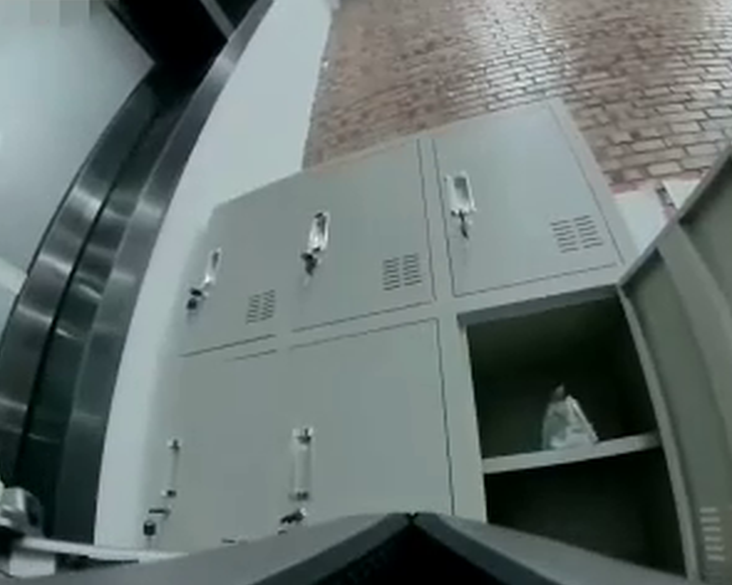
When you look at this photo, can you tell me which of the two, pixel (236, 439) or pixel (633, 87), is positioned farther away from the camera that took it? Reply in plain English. Of pixel (236, 439) and pixel (633, 87), the one farther from the camera is pixel (633, 87).
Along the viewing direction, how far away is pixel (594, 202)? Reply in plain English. Pixel (594, 202) sits 537 millimeters from the camera.
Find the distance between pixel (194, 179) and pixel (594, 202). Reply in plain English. The actual distance between pixel (194, 179) and pixel (594, 202) is close to 996 millimeters.
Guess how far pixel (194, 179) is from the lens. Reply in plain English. Pixel (194, 179) sits 1027 millimeters from the camera.
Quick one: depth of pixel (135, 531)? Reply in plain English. Pixel (135, 531) appears at a camera distance of 592 millimeters.
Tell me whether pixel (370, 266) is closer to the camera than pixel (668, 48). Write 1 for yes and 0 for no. 1
